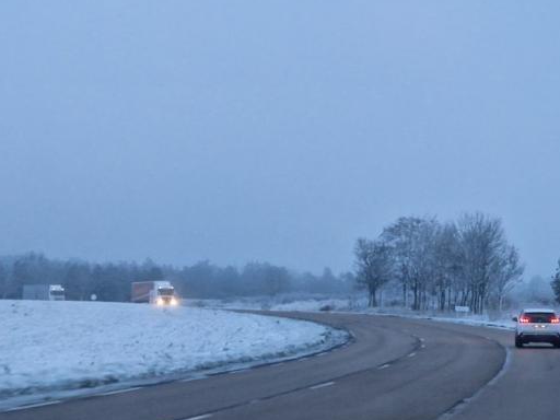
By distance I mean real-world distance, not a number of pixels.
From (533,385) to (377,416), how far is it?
7753 mm

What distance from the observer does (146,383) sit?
71.1ft

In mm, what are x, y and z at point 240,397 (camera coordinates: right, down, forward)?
(-784, 3681, 18875)

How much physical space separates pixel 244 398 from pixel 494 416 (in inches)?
190

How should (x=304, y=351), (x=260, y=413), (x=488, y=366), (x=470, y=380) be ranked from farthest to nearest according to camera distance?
(x=304, y=351)
(x=488, y=366)
(x=470, y=380)
(x=260, y=413)

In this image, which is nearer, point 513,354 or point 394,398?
point 394,398

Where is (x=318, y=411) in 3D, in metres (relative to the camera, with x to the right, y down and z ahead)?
(0.67, 3.49, 16.70)

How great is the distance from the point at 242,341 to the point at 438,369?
39.2ft

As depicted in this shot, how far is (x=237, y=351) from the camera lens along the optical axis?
32.5 m

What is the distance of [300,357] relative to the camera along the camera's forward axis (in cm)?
3193

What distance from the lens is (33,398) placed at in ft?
59.4

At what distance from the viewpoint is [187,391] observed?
20.1 m

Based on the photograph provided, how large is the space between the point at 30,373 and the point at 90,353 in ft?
21.3

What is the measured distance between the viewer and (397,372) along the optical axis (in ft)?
86.3

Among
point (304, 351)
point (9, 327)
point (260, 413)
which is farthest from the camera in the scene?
point (9, 327)

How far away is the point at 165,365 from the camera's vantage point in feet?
85.3

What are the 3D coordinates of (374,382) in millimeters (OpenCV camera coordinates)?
(2247, 4100, 23017)

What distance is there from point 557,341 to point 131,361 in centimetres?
2066

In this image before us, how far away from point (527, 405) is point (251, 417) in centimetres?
581

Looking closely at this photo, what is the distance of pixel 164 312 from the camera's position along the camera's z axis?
67.5 metres

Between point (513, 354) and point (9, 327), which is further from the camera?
point (9, 327)

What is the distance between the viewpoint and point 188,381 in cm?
2245

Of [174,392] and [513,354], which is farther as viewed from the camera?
[513,354]
